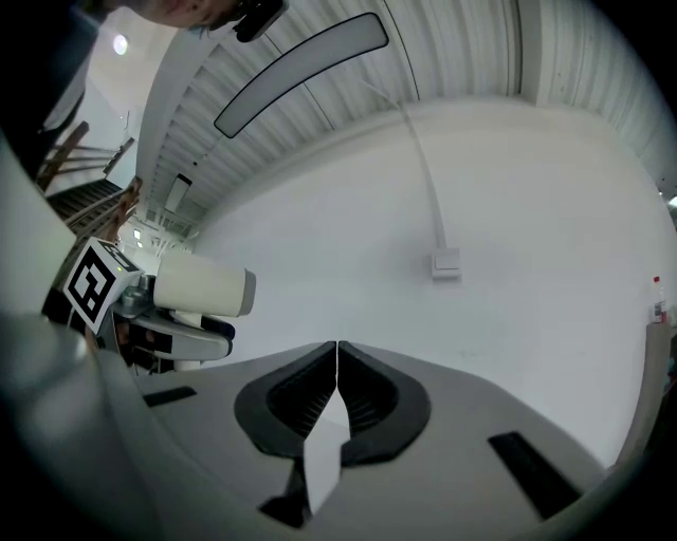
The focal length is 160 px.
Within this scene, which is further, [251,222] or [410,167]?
[251,222]

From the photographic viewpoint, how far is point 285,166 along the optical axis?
4.007ft

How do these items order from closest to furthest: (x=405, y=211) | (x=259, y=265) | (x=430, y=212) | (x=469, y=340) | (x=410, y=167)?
(x=469, y=340) < (x=430, y=212) < (x=405, y=211) < (x=410, y=167) < (x=259, y=265)

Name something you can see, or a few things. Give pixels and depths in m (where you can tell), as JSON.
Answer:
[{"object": "wall switch", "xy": [445, 261], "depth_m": 0.408}, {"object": "hair dryer", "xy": [202, 285]}]

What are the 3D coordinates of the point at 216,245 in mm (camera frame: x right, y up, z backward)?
(-1285, 235, -1424)

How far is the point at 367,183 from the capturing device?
0.697m

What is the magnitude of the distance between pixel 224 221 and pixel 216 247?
0.340 meters

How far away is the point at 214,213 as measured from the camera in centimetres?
196.9

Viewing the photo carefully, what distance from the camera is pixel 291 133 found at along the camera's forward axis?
3.825 feet

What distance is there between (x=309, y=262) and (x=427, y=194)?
562 millimetres

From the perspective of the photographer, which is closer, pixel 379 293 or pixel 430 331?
pixel 430 331

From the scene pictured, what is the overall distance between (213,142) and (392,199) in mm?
1931

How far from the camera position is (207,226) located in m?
1.926

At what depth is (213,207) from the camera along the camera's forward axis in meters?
2.175

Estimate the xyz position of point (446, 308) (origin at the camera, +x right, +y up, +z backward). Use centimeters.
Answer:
(31.0, -11.5, -40.4)

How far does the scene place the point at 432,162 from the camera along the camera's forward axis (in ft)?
1.866

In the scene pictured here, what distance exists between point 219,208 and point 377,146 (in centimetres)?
224.5

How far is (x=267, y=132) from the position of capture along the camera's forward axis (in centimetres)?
113.7
